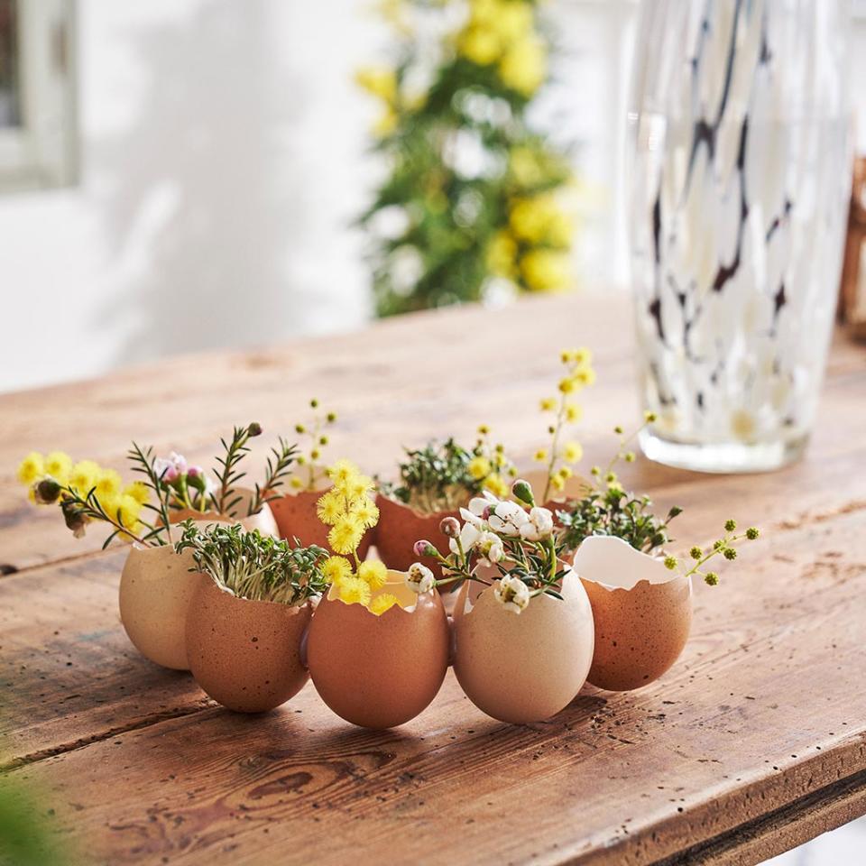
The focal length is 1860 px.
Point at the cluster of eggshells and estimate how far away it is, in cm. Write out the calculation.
Position in the image: (413, 633)
Opposite edges: (124, 624), (684, 638)
Apparent size = sqrt((684 - 124)^2 + (638 - 624)^2) = 560 px
Actual size ≈ 18.1 cm
Depth = focal length * actual size / apparent size = 1860 * 18.1 / 560 = 60.1 cm
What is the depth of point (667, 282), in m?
0.865
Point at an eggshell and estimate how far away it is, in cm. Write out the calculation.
Position in the image: (633, 612)
Opposite edges: (615, 538), (646, 684)
Apparent size = sqrt((646 - 615)^2 + (684 - 538)^2) = 149 px
Actual size ≈ 5.0 cm
Depth = focal length * actual size / apparent size = 1860 * 5.0 / 149 = 62.4 cm
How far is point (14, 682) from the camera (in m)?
0.647
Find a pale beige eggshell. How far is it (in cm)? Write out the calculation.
Position in the image: (523, 651)
Opposite edges: (455, 673), (592, 630)
Apparent size = sqrt((592 - 455)^2 + (673 - 630)^2) = 144 px
Actual size ≈ 4.6 cm
Depth = focal length * actual size / apparent size = 1860 * 4.6 / 144 = 59.4 cm
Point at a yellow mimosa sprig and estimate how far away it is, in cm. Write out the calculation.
Position in the image: (349, 536)
Opposite edges: (340, 460), (371, 612)
Apparent size = sqrt((371 - 340)^2 + (612 - 460)^2) = 155 px
Actual size ≈ 4.9 cm
Depth = focal length * actual size / apparent size = 1860 * 4.9 / 155 = 58.8 cm
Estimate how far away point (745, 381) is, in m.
0.870
